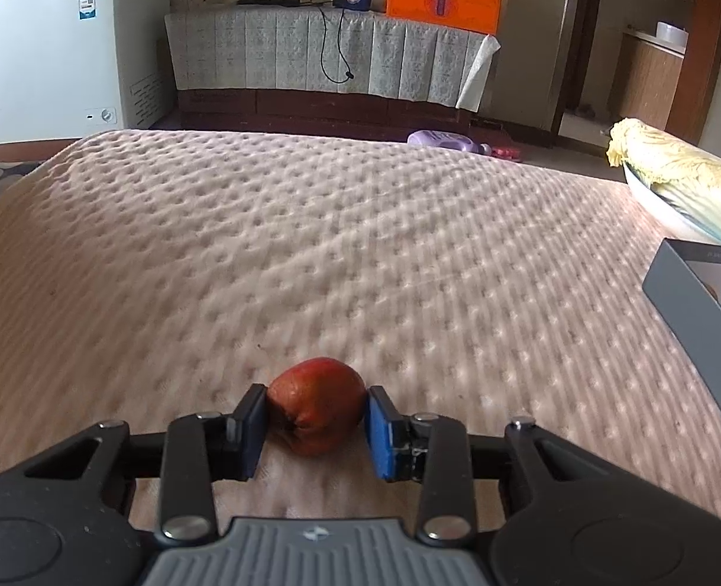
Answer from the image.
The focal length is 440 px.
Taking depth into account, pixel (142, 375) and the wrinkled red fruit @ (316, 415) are 86 millimetres apart.
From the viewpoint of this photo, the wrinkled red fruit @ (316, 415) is 132 millimetres away.
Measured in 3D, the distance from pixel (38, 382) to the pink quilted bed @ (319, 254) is 163 millimetres.
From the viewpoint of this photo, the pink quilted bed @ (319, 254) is 249 millimetres away.
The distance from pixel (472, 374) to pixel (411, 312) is 46 millimetres.
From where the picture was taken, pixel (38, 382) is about 152 millimetres away.
